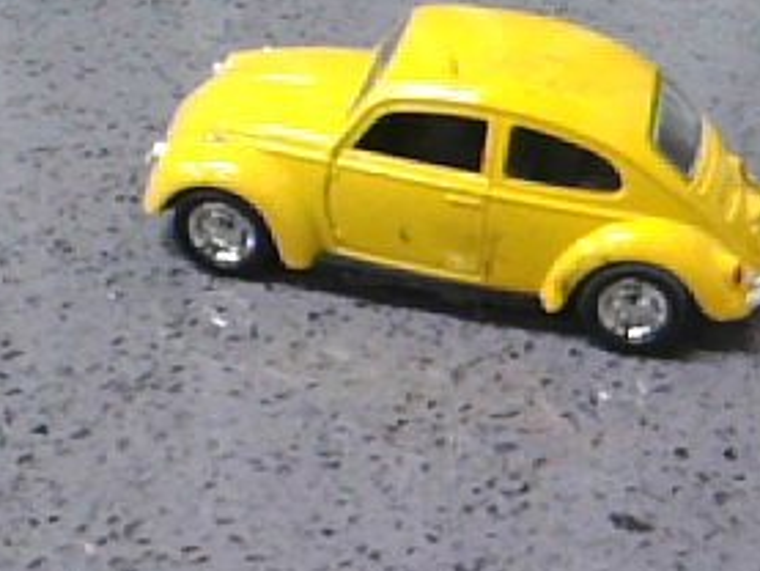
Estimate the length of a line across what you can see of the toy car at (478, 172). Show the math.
Actual size ≈ 4.6 cm
Opposite edges: (458, 280), (509, 13)
Size in pixels = √((509 - 458)² + (280 - 13)²) = 272 px
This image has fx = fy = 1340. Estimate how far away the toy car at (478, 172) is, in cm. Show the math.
Distance = focal length × actual size / size in pixels = 1340 × 4.6 / 272 = 22.7 cm
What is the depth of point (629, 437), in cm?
20.9
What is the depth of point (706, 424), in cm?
21.3
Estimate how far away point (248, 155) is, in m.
0.220
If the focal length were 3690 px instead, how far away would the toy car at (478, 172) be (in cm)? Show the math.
Distance = focal length × actual size / size in pixels = 3690 × 4.6 / 272 = 62.4 cm
